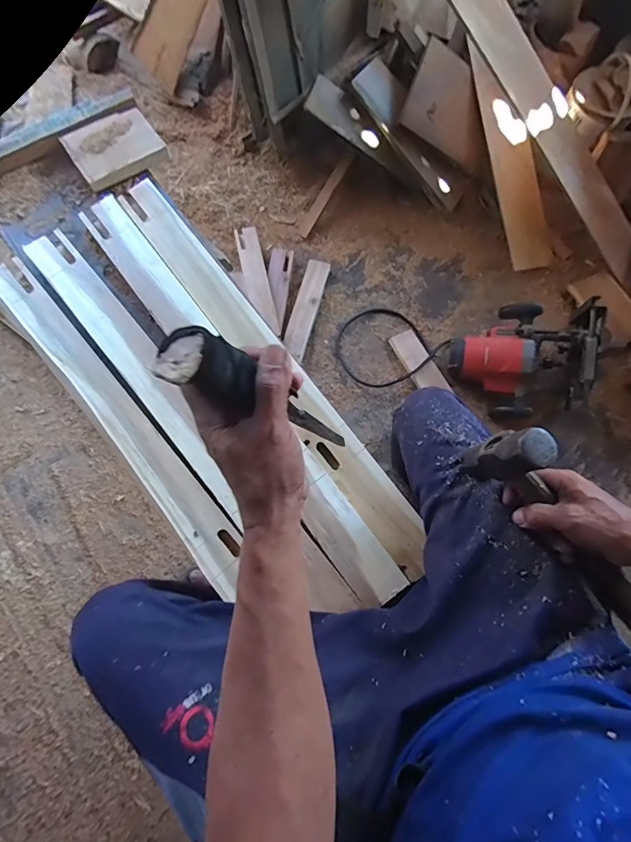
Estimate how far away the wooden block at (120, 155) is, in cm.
69.9
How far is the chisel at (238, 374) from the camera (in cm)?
36.4
